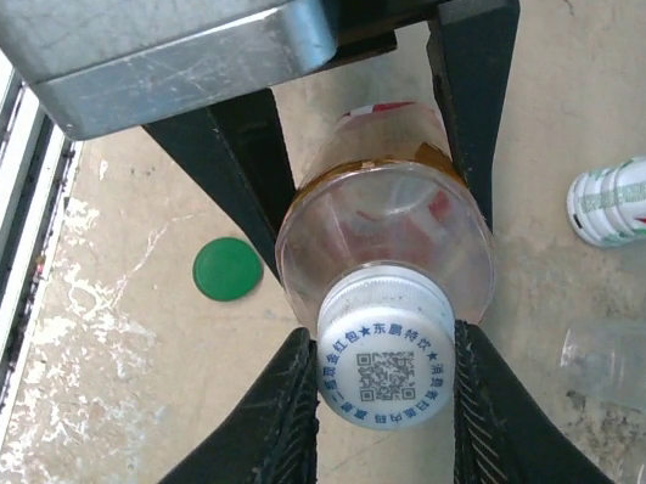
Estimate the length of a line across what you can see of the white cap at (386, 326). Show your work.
Real span ≈ 3.3 cm
Edge pixels: (386, 265), (386, 428)
Span in pixels = 428 − 265 = 163 px
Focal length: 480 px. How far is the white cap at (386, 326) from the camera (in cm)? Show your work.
Depth = focal length × real span / span in pixels = 480 × 3.3 / 163 = 9.7 cm
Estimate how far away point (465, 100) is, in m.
0.12
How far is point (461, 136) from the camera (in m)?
0.13
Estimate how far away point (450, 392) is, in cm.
9.5
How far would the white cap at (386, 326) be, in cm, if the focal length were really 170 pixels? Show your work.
Depth = focal length × real span / span in pixels = 170 × 3.3 / 163 = 3.4 cm
